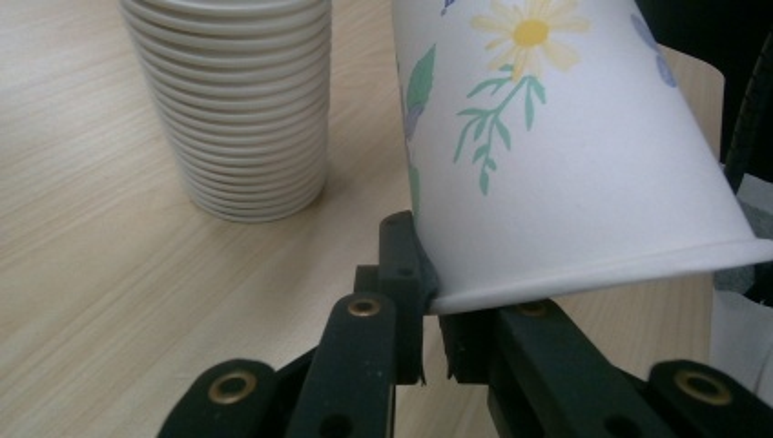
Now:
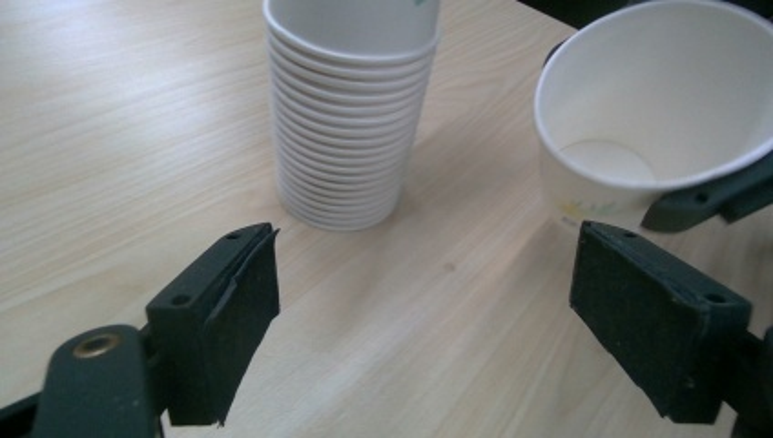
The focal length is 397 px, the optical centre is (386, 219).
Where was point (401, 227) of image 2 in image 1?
[331, 208]
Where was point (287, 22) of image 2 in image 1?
out of view
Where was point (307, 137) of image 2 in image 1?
[193, 117]
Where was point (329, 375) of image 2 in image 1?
hidden
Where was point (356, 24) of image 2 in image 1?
out of view
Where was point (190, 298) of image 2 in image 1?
on the gripper
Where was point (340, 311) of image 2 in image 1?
[267, 311]
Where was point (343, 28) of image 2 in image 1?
out of view
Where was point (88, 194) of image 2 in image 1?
out of view
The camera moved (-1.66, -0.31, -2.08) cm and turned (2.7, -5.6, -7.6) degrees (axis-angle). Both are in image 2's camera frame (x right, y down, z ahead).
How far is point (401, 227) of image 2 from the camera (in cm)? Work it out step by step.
Same point in image 1: (331, 208)
Lens distortion: small
Corrected for the turn = (331, 208) rotated by (-2.7, 5.6, 7.6) degrees = (371, 222)
Parallax in x = 371 − 401 = -30 px
Pixels from centre = 371 − 386 = -15 px
Depth = (focal length × move right − pixels from centre × move ahead) ÷ parallax = (397 × (-1.66) − (-15) × (-2.08)) ÷ (-30) = (-659.02 − 31.2) ÷ (-30) = -690.22 ÷ (-30) = 23.0 cm
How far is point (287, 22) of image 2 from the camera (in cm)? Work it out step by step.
Same point in image 1: out of view, so can't triangulate
Depth by eye ≈ 14.2 cm
